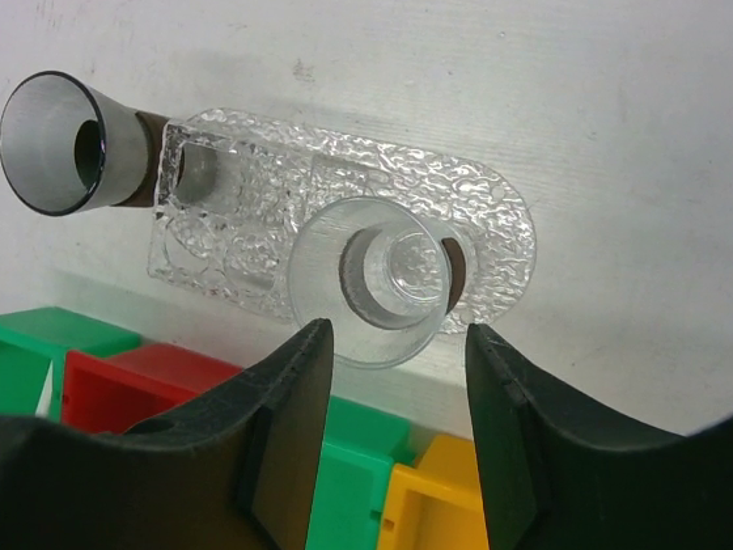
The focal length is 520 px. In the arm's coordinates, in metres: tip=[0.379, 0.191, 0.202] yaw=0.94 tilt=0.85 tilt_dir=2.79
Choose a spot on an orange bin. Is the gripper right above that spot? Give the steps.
Orange bin: at (431, 542)
Spot straight below the gripper: (491, 280)
Offset right in the image ≈ -0.040 m
Offset up in the image ≈ -0.188 m
Image right, in the arm's axes = (cos(yaw), sin(yaw)) = (cos(0.94), sin(0.94)) = (0.590, 0.808)
Image up, in the arm's axes = (-sin(yaw), cos(yaw)) = (-0.808, 0.590)
Move = offset right × image right + offset up × image up = -0.040 × (0.590, 0.808) + (-0.188) × (-0.808, 0.590) = (0.128, -0.143) m
Goal = tip + move = (0.379, 0.191) + (0.128, -0.143) = (0.507, 0.048) m
Length of the move = √(0.128² + (-0.143)²) = 0.192 m
Lined up (within 0.02 m)? 0.192 ≥ 0.02, so no
